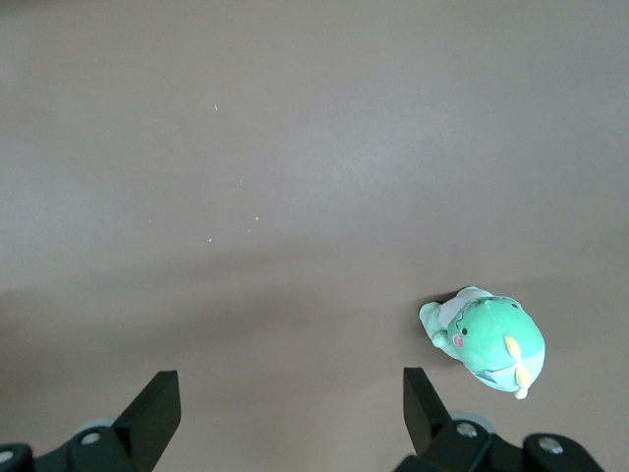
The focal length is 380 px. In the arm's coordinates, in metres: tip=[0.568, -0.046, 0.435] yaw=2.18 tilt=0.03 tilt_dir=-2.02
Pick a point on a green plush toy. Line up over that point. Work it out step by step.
Green plush toy: pixel (486, 339)
Where the gripper would land: (311, 251)
Offset right in the picture ~ 0.202 m
Offset up in the picture ~ -0.083 m
Picture right, in the arm's axes = (cos(yaw), sin(yaw)) = (cos(2.18), sin(2.18)) = (-0.572, 0.820)
Picture up, in the arm's axes = (-sin(yaw), cos(yaw)) = (-0.820, -0.572)
Move = offset right * picture right + offset up * picture up = 0.202 * (-0.572, 0.820) + (-0.083) * (-0.820, -0.572) = (-0.047, 0.213) m
New position = tip + move = (0.568, -0.046) + (-0.047, 0.213) = (0.521, 0.167) m
Length of the move = sqrt((-0.047)**2 + 0.213**2) = 0.218 m
Lined up already (within 0.02 m)? 0.218 >= 0.02, so no
